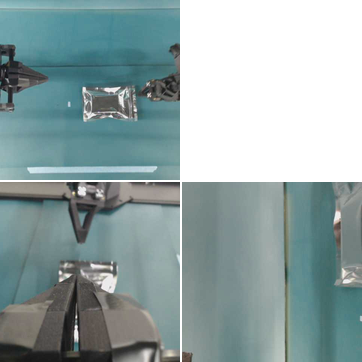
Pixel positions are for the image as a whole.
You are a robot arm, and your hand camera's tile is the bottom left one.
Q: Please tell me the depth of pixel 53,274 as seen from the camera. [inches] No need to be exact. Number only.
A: 17
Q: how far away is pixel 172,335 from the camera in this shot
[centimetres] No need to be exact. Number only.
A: 35
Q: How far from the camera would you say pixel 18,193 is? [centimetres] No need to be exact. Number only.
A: 66
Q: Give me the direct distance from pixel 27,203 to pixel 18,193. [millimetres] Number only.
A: 55
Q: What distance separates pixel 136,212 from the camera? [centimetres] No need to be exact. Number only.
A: 62
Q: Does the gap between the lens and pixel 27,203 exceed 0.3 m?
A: Yes.
